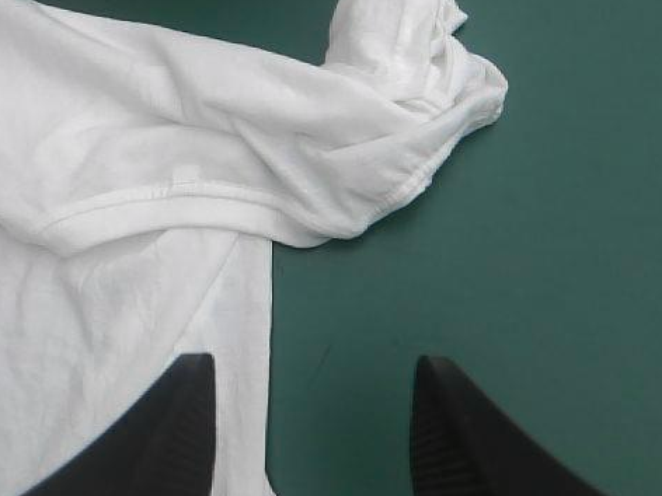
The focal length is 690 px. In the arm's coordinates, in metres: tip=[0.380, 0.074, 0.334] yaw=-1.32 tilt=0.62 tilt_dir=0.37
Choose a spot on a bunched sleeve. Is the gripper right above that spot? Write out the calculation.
Bunched sleeve: at (406, 17)
Going straight down, the gripper lands at: (343, 401)
Error right in the picture ≈ 0.034 m
Error up in the picture ≈ 0.203 m
Picture right, in the arm's axes = (cos(yaw), sin(yaw)) = (cos(-1.32), sin(-1.32)) = (0.248, -0.969)
Picture up, in the arm's axes = (-sin(yaw), cos(yaw)) = (0.969, 0.248)
Move = error right × picture right + error up × picture up = 0.034 × (0.248, -0.969) + 0.203 × (0.969, 0.248) = (0.205, 0.017) m
Goal = tip + move = (0.380, 0.074) + (0.205, 0.017) = (0.585, 0.091) m
Length of the move = √(0.205² + 0.017²) = 0.206 m
Lined up (within 0.02 m)? 0.206 ≥ 0.02, so no
